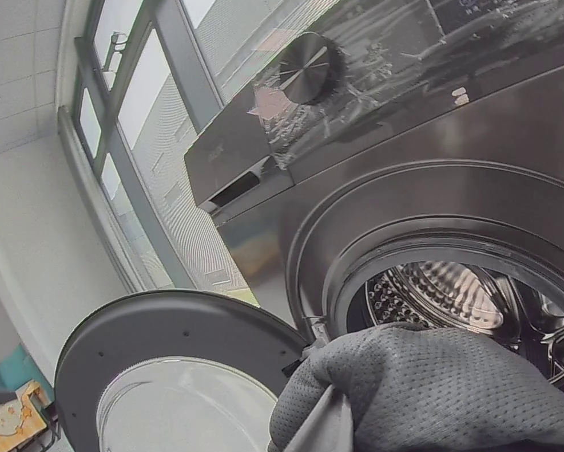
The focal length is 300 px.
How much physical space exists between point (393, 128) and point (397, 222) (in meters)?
0.086

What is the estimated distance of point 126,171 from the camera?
2.495 m

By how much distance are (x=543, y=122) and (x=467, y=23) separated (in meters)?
0.079

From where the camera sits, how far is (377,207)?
0.254 m

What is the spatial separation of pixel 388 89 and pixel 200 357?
14.83 inches

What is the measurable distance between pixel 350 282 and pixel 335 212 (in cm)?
8.3

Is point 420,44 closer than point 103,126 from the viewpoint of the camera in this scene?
Yes

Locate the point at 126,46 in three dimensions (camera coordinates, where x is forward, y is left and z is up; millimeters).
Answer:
(1839, 1139, 1207)

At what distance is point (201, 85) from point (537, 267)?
1.473 metres

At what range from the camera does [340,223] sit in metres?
0.292

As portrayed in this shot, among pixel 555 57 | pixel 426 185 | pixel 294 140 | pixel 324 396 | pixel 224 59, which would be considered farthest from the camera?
pixel 224 59

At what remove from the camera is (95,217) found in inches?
125.22

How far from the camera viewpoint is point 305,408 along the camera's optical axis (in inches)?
3.56

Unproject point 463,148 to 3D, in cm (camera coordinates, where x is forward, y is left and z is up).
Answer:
(17.6, -12.3, 5.5)

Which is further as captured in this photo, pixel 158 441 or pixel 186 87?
pixel 186 87

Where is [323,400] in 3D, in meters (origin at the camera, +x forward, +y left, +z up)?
(0.075, -0.009, -0.048)

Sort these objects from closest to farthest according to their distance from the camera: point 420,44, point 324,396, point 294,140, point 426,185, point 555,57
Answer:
1. point 324,396
2. point 555,57
3. point 420,44
4. point 426,185
5. point 294,140

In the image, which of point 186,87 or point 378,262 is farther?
point 186,87

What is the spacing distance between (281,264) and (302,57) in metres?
0.248

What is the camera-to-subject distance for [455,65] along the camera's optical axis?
15.2 centimetres

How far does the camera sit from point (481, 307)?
1.658 feet

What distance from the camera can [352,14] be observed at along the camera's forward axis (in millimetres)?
193

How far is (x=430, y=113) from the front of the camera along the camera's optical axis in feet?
0.591
